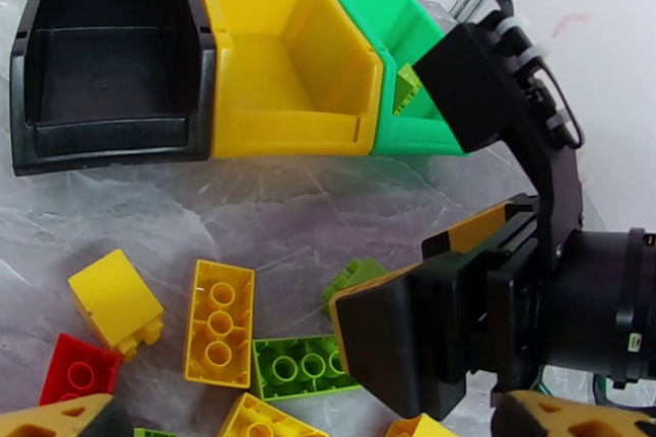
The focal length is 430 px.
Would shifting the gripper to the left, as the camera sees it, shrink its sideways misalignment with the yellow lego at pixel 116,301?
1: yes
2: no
1: yes
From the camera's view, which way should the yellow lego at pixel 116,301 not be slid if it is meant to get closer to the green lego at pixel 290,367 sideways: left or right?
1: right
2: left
2: left
